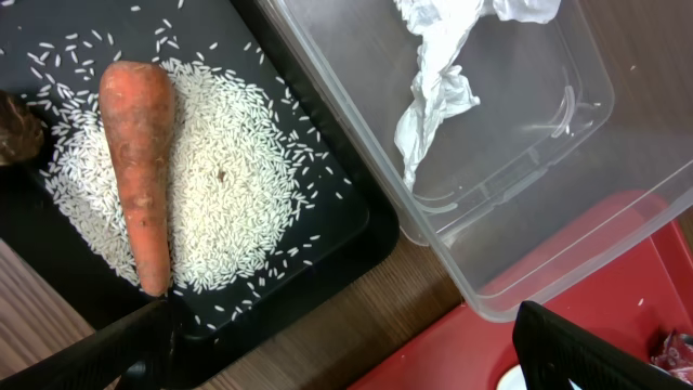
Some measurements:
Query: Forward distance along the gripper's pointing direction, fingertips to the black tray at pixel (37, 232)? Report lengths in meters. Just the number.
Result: 0.112
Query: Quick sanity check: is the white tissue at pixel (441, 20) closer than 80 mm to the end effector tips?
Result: No
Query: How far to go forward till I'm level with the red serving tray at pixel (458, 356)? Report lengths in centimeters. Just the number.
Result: 13.4
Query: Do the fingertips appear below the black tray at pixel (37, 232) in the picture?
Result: Yes
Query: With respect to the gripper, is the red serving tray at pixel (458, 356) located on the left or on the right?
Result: right
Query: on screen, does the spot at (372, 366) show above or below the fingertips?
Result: Below
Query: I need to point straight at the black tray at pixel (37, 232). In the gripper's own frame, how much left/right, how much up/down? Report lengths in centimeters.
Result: 19.1 left, 4.3 down
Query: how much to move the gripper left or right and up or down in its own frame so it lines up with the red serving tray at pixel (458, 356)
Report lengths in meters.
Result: 0.094 right, 0.179 down
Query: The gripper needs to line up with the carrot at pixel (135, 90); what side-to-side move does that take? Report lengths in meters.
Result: 0.111 left
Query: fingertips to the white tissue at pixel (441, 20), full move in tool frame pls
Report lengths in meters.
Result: 0.055 right, 0.074 up, 0.157 forward
